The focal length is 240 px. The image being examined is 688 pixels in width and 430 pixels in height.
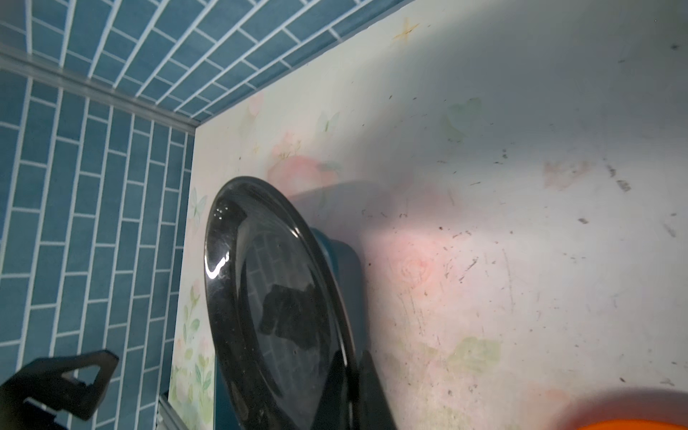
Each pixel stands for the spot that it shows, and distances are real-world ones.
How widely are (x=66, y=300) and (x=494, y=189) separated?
86.1 centimetres

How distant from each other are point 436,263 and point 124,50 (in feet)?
2.166

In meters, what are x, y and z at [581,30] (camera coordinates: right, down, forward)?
(0.191, -0.151, 0.200)

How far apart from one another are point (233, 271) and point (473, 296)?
0.682 ft

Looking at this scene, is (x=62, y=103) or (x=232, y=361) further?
(x=62, y=103)

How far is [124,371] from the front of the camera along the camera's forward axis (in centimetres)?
62.5

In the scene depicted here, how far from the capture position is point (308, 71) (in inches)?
16.14

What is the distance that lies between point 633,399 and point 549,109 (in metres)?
0.209

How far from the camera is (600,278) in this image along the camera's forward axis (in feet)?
0.587

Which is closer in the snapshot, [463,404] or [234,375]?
[234,375]

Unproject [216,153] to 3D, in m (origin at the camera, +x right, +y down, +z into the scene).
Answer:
(-0.331, -0.166, 0.600)

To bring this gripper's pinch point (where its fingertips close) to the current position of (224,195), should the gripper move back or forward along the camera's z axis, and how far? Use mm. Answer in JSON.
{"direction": "forward", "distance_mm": 34}

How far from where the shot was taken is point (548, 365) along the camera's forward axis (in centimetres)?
19.2

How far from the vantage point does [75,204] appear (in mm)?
557

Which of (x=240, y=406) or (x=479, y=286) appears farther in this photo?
(x=479, y=286)

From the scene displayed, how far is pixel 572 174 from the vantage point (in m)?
0.194

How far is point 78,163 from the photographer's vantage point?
1.838 ft

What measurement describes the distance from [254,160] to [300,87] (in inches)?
6.50

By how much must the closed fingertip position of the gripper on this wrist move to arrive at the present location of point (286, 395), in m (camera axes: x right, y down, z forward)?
(-0.036, 0.043, 0.047)

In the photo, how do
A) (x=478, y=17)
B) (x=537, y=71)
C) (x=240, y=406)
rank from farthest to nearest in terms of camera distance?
(x=478, y=17) > (x=537, y=71) > (x=240, y=406)

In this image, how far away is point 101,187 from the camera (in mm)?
591

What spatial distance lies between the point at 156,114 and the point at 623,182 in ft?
2.982

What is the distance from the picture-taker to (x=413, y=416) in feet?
0.827

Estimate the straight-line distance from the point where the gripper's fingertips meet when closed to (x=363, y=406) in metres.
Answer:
0.028

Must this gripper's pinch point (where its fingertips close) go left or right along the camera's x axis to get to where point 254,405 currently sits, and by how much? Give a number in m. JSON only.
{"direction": "left", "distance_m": 0.058}

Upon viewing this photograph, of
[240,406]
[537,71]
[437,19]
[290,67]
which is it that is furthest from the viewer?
[290,67]

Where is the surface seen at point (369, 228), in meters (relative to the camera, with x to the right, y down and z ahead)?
(0.025, 0.004, 0.306)
